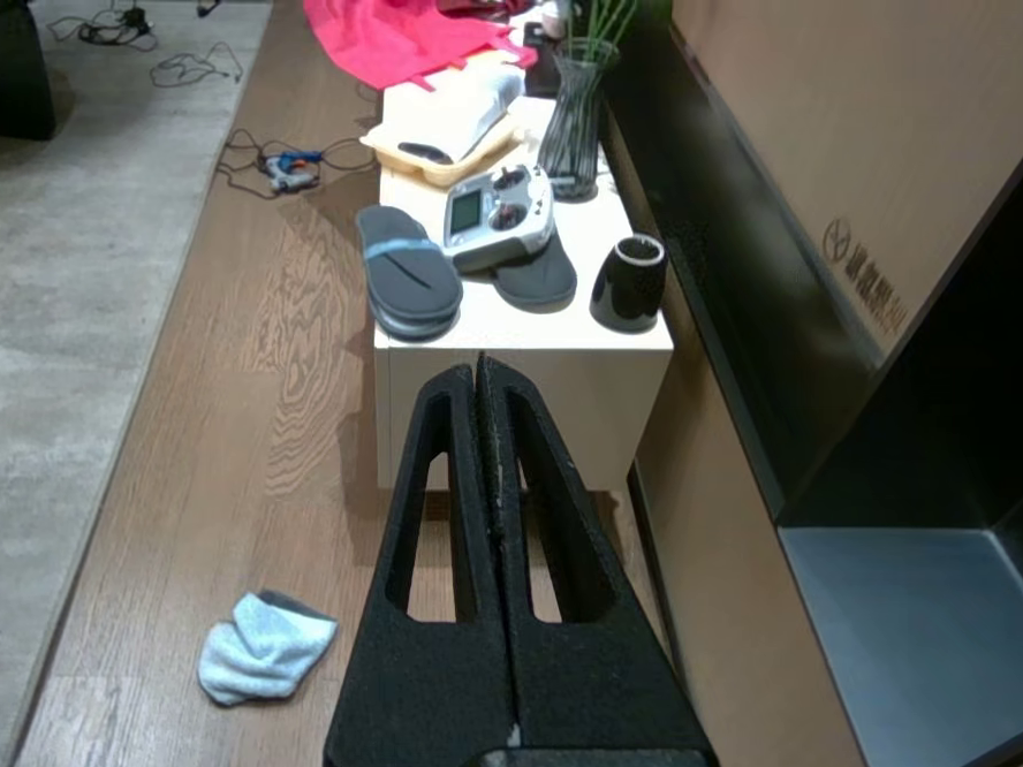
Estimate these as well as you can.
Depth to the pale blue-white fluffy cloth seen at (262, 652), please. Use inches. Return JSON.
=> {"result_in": 40.0}
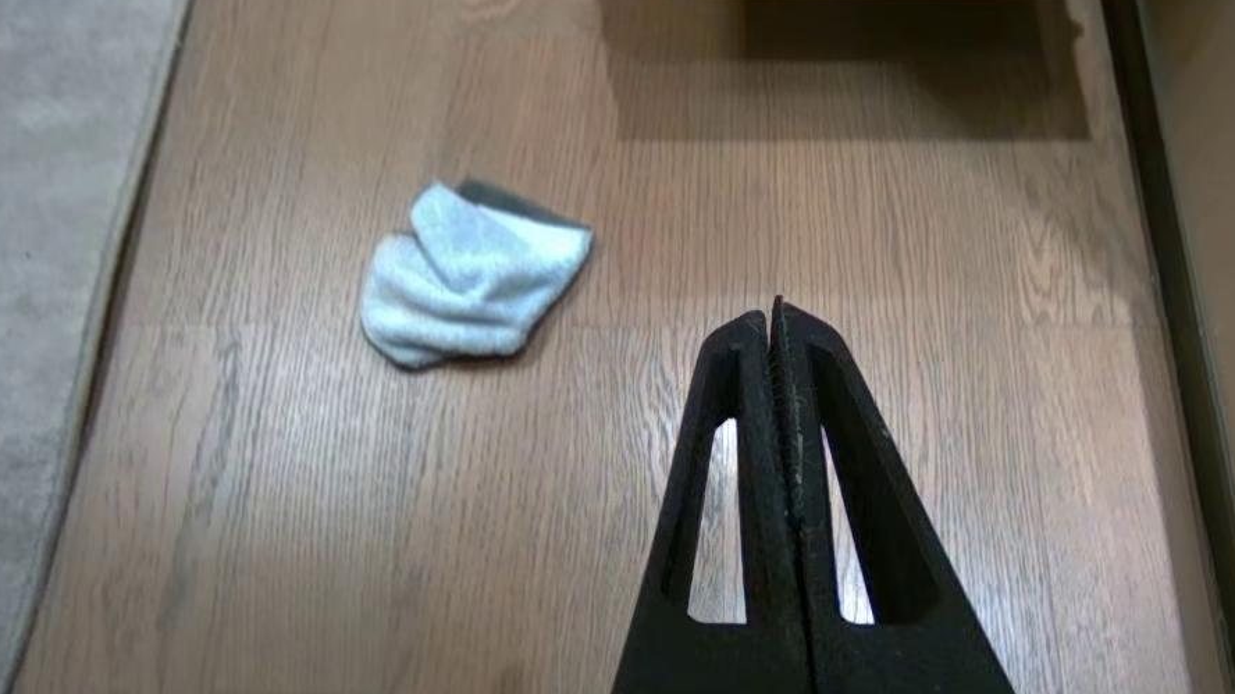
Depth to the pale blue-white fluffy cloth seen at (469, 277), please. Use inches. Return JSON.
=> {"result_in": 28.4}
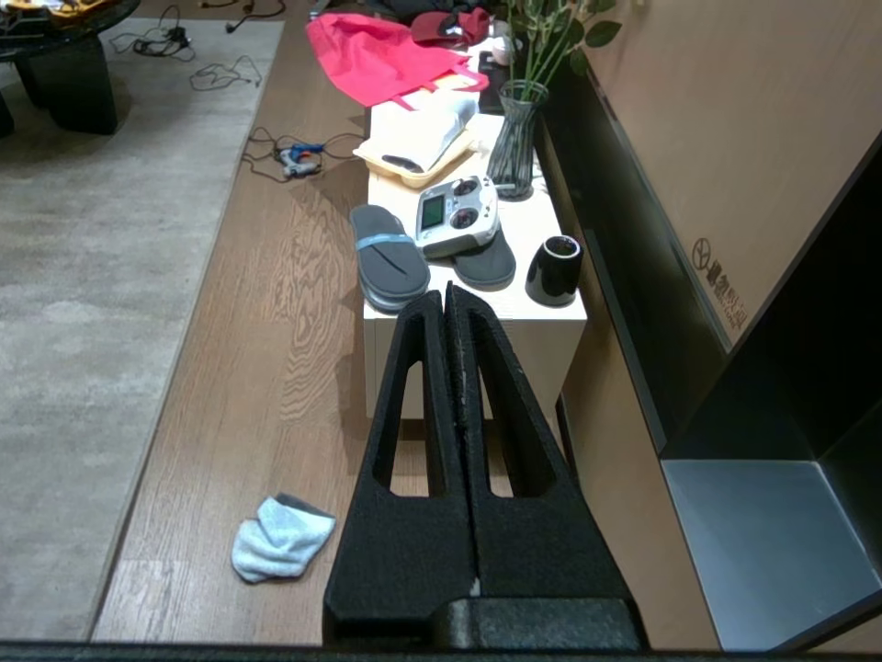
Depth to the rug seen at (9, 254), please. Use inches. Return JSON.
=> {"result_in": 65.5}
